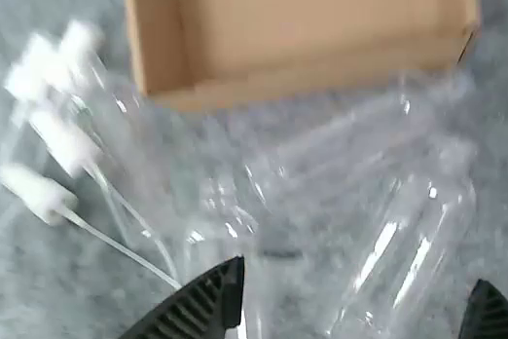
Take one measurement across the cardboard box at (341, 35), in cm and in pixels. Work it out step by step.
True span ≈ 16.5 cm
Endpoints: (128, 35), (473, 35)
Apparent span = 473 - 128 = 345 px
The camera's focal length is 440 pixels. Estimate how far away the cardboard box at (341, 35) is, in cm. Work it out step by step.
Distance from the camera = focal length * true span / apparent span = 440 * 16.5 / 345 = 21.0 cm
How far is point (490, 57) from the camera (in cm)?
22.3
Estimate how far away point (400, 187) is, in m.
0.227
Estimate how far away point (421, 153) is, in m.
0.224
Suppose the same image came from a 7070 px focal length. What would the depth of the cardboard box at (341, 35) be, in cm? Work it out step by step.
Distance from the camera = focal length * true span / apparent span = 7070 * 16.5 / 345 = 338.1 cm
